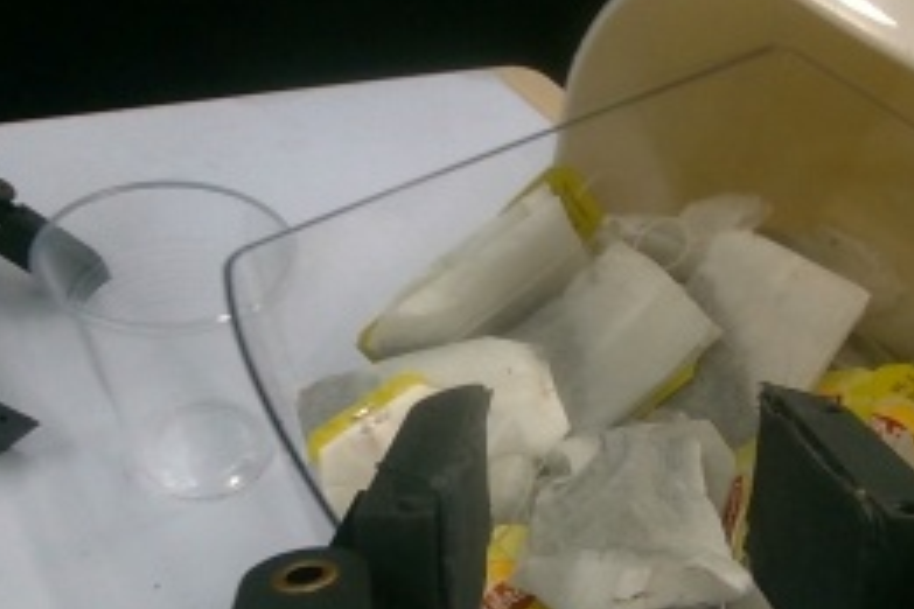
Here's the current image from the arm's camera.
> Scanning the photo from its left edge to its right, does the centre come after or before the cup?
after
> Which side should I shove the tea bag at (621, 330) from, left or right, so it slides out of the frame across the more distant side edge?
right
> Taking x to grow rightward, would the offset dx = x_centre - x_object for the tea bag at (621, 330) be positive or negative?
negative
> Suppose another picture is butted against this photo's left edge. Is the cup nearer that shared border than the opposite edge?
yes
